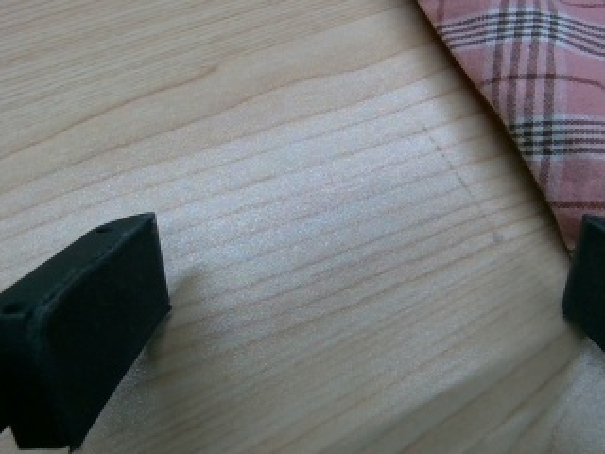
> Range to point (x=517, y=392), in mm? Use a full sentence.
Point (x=517, y=392) sits 98 millimetres from the camera.
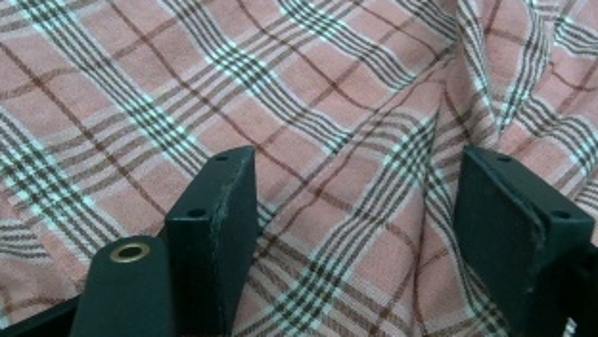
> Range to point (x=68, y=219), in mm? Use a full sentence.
Point (x=68, y=219) sits 125 millimetres from the camera.
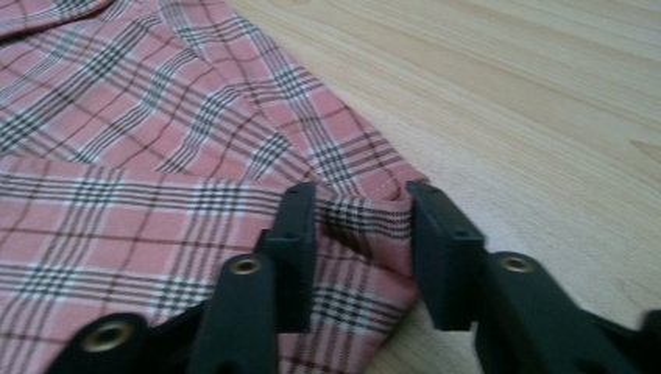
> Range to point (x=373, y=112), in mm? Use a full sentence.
Point (x=373, y=112) sits 136 millimetres from the camera.
